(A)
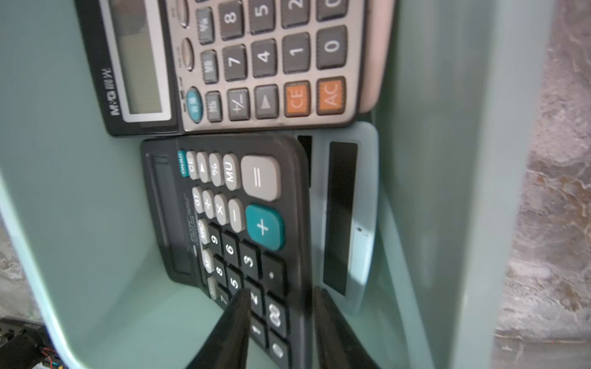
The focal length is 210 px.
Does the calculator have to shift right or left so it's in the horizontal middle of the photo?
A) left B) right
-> B)
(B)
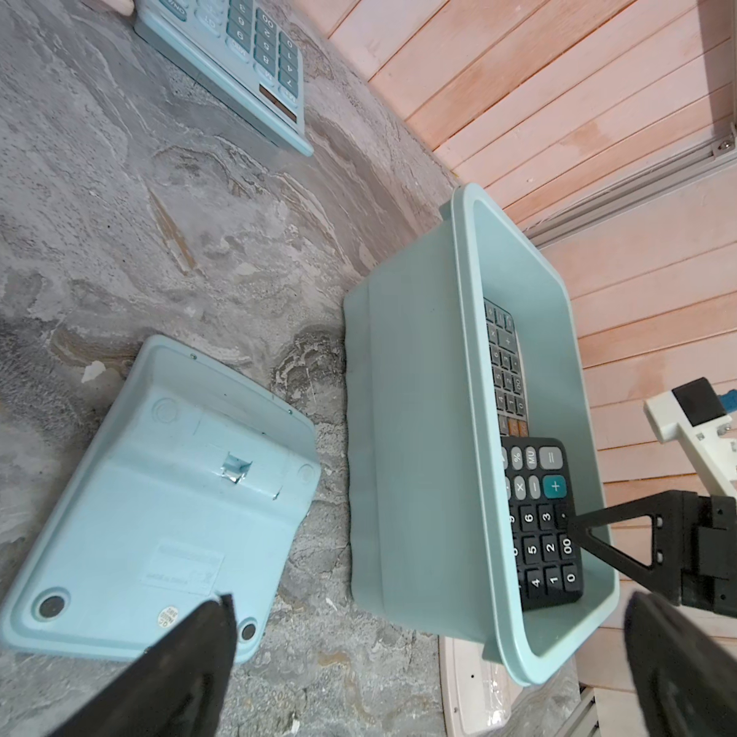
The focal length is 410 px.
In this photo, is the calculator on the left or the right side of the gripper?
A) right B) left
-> B)
